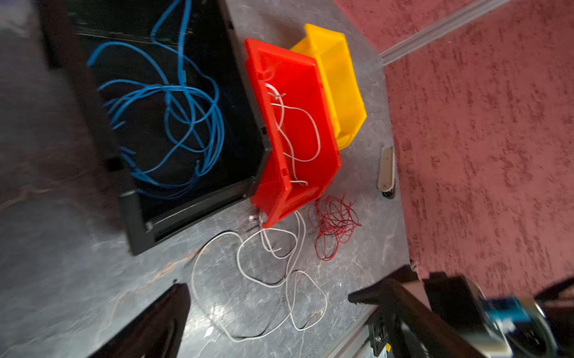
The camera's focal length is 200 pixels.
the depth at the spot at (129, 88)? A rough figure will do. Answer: 0.18m
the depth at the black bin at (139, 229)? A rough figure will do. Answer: 0.13m
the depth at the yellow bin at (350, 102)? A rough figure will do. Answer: 0.37m
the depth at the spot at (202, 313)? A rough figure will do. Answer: 0.20m
